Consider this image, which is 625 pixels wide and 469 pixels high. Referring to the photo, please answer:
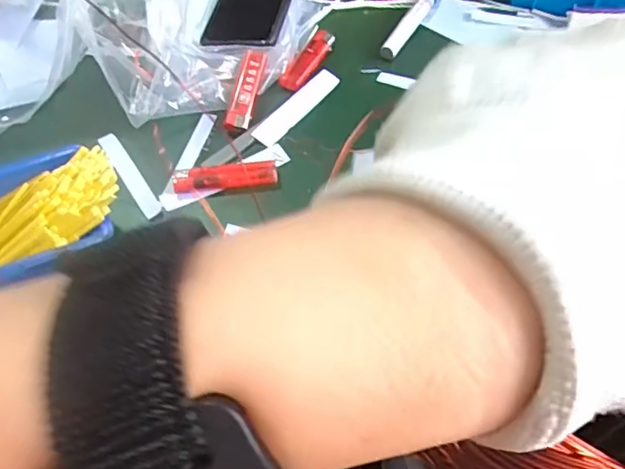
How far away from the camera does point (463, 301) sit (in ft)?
0.265

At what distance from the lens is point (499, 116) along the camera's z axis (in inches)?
4.40

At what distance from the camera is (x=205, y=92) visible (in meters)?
0.473

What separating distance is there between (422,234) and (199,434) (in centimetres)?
4.4

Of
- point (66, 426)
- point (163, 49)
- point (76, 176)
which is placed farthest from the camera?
point (163, 49)

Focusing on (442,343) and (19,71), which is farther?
(19,71)

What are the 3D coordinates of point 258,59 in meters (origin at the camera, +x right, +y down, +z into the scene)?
(-0.050, -0.161, 0.493)

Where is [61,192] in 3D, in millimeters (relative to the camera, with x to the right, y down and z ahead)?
(-168, -28, 351)

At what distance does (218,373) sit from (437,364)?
0.102ft

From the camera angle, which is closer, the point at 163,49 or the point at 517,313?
the point at 517,313

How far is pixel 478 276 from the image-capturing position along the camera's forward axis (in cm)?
8.3

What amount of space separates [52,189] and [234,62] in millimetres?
222

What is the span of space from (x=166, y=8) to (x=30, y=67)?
7.69 inches

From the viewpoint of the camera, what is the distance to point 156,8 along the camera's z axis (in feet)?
1.450

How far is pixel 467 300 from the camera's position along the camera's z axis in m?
0.081

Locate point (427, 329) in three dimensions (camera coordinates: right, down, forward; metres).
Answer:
(0.017, 0.014, 0.079)

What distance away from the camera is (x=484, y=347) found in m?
0.079

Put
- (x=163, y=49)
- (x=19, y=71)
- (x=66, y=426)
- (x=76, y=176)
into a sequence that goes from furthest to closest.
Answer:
(x=19, y=71)
(x=163, y=49)
(x=76, y=176)
(x=66, y=426)

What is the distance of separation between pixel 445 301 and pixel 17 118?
513mm

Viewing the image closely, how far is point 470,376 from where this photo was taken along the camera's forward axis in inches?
3.10

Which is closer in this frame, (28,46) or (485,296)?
(485,296)

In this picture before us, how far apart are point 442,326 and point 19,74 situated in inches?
23.06

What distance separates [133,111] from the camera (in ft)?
1.463
